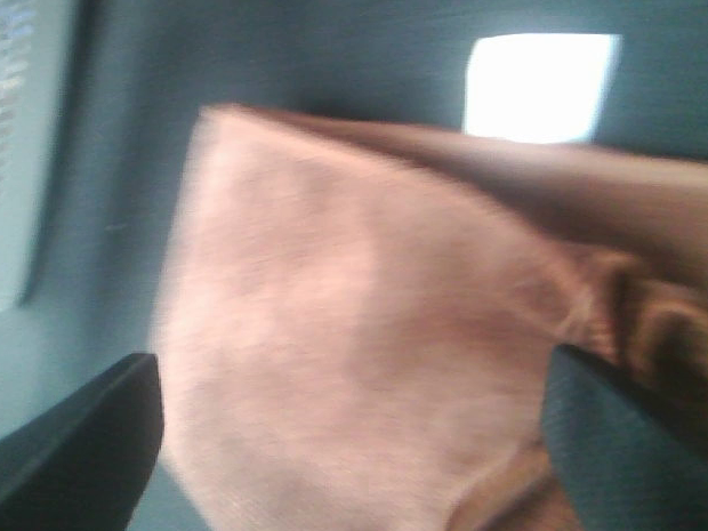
### How far away does the surface at (196, 135) sit from the point where this was shot, in metres? Digits only.
0.241

### Give me the depth of the surface at (582, 381). Measure in metres. Digits only.
0.105

### What depth would a depth sensor at the camera report for the surface at (21, 498), in metres? Digits only.
0.071

